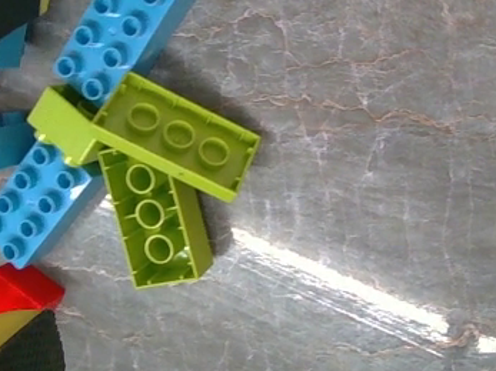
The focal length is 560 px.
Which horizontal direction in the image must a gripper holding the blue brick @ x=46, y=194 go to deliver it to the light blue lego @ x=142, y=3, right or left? right
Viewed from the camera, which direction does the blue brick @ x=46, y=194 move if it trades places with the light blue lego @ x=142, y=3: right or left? right
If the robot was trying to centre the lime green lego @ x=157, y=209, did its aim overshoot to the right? yes
